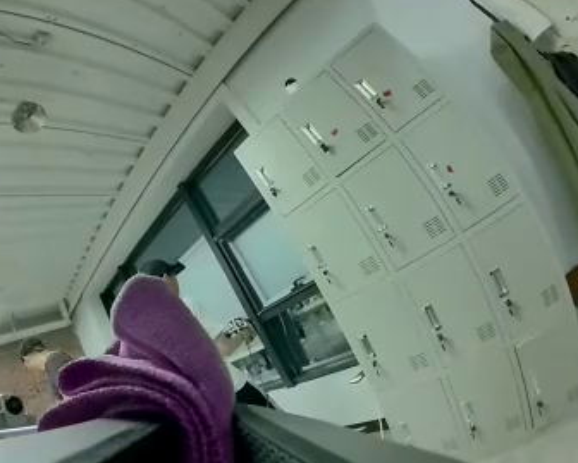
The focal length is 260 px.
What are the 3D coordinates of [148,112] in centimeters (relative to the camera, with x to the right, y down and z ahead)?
(-108.2, -102.3, 188.9)

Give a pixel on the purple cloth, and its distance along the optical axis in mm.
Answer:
(159, 358), 82 mm

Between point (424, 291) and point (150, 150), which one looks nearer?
point (424, 291)

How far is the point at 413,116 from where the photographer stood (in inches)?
40.19

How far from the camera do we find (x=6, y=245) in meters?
1.638

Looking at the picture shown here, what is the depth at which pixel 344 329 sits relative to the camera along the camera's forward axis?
3.711 feet

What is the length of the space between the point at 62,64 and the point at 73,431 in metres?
1.978

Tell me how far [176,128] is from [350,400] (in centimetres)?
262.7

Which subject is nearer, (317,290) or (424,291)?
(424,291)

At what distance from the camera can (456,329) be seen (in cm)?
96.1

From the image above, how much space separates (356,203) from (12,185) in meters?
2.432

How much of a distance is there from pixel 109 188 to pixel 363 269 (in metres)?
2.435

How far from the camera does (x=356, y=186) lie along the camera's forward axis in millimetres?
1113

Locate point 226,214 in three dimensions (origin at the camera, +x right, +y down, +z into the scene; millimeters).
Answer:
(-574, -170, 2397)

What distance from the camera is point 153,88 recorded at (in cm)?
174.6

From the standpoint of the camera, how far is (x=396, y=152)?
105.3 centimetres

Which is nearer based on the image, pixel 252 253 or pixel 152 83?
pixel 152 83

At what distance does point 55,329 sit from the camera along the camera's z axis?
2.999m
